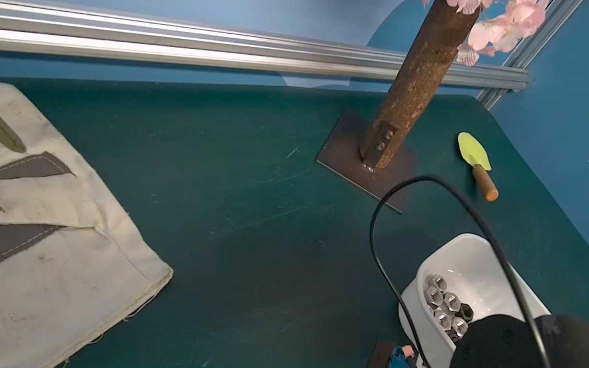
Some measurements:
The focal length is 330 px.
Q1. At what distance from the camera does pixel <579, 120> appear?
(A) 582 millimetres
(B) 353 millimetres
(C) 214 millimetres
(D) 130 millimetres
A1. A

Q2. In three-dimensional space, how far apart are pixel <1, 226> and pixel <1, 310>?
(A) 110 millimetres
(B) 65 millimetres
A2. B

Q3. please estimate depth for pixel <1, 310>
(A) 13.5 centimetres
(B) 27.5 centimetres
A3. B

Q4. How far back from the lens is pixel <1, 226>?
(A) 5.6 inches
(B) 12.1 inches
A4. B

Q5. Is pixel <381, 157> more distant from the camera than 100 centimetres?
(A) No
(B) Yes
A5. A

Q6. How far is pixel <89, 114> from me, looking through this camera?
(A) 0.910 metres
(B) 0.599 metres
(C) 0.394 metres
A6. C

